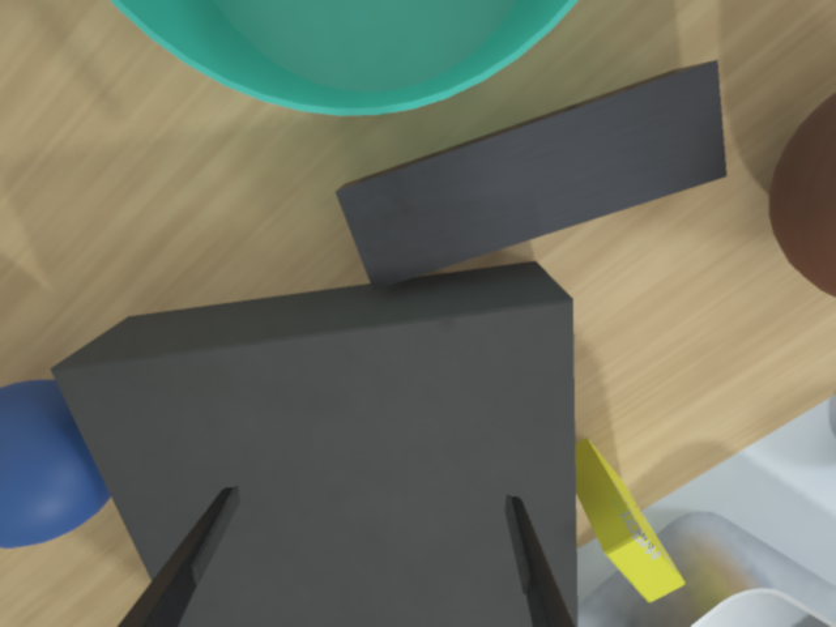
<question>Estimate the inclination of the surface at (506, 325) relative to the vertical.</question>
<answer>Approximately 90°.</answer>
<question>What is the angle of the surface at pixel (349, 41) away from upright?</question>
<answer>Approximately 90°.</answer>
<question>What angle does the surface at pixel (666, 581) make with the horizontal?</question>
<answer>Approximately 0°.</answer>
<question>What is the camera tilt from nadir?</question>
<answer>Approximately 21°.</answer>
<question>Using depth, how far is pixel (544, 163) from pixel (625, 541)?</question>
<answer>Approximately 13 cm.</answer>
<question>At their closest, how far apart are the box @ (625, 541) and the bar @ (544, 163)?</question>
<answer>Approximately 10 cm.</answer>
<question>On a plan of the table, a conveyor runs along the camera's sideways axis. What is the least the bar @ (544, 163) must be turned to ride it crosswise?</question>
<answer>Approximately 75°.</answer>
